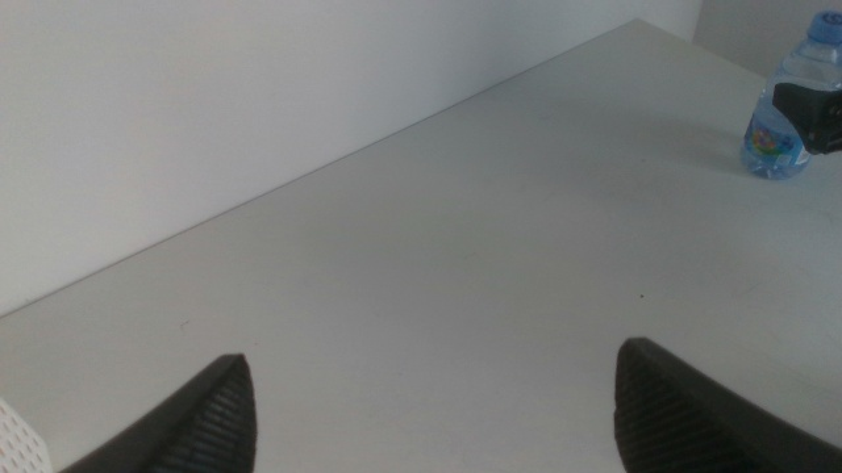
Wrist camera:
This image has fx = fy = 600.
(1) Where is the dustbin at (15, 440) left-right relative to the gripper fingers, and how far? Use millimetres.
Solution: left 290 mm
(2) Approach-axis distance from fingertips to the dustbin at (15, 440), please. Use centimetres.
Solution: 24.1 cm
